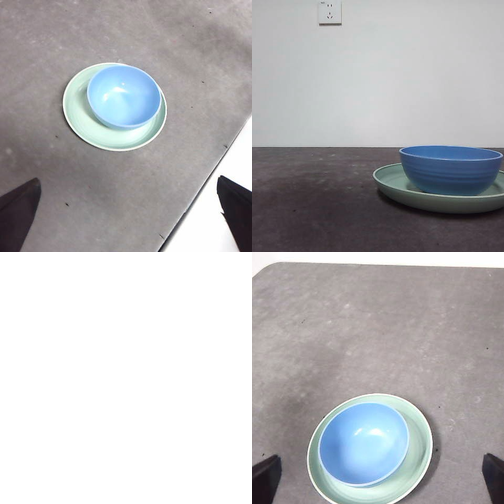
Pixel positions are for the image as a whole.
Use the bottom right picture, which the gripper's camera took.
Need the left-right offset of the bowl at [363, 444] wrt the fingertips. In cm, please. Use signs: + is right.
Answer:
-3.0
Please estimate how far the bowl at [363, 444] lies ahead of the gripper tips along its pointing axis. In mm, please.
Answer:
294
